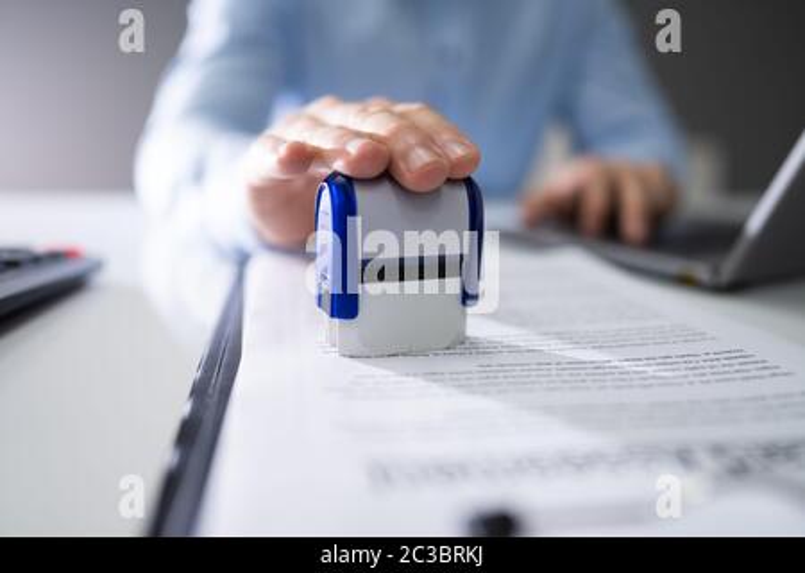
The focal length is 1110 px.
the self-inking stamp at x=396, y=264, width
6.9 cm
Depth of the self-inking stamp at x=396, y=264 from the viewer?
46.7 cm
